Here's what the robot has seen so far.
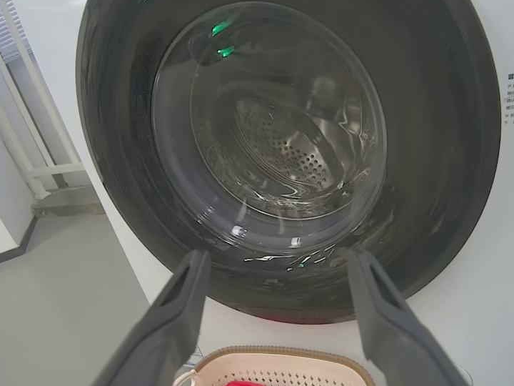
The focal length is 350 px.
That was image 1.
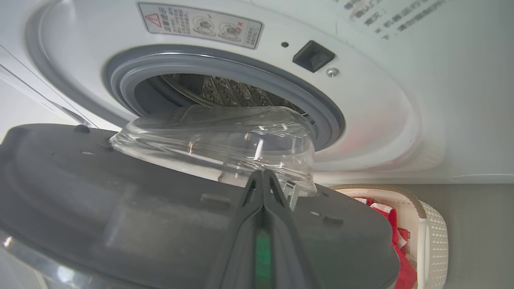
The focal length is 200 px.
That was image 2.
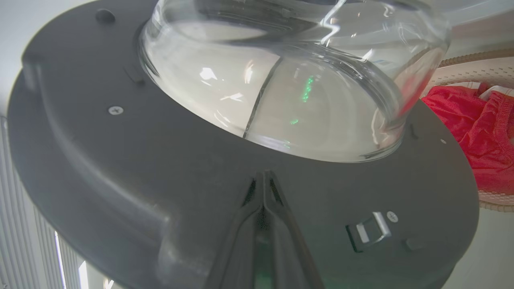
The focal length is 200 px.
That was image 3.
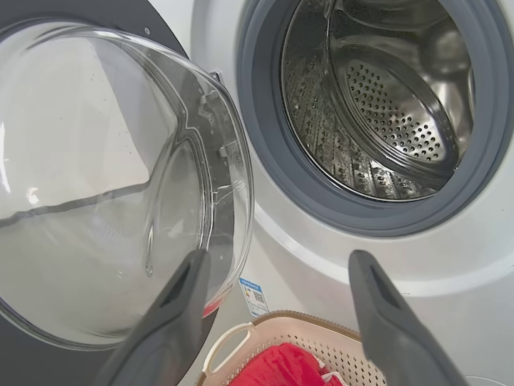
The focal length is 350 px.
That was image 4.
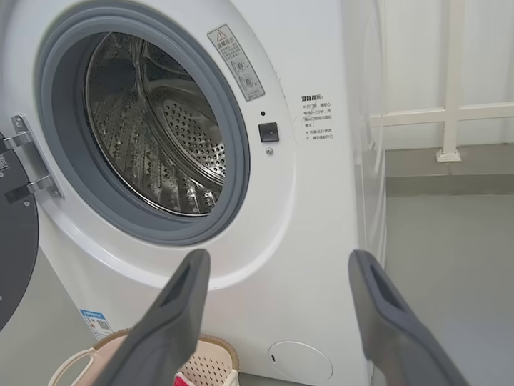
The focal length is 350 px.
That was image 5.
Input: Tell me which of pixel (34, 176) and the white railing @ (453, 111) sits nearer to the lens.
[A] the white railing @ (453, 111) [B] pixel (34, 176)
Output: B
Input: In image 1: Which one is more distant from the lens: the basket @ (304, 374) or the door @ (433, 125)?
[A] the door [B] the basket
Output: B
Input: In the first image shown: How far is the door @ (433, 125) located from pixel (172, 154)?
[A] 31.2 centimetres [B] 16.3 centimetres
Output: A
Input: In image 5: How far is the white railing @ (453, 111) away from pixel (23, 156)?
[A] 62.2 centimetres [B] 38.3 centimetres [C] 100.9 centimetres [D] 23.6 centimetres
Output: C
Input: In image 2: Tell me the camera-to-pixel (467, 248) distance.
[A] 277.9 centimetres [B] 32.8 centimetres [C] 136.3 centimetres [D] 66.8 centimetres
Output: B
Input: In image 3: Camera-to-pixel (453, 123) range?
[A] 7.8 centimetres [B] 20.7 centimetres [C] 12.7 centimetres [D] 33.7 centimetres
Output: D
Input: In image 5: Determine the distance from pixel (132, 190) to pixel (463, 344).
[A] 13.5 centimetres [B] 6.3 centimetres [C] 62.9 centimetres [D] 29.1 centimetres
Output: C
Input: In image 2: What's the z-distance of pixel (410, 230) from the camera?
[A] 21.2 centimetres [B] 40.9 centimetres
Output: B
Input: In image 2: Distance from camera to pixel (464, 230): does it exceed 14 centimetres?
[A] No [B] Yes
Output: B
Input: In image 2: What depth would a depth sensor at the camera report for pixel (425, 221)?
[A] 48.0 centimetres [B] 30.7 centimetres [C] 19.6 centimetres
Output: B
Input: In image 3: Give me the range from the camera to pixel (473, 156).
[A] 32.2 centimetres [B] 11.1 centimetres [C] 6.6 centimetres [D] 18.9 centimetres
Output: A
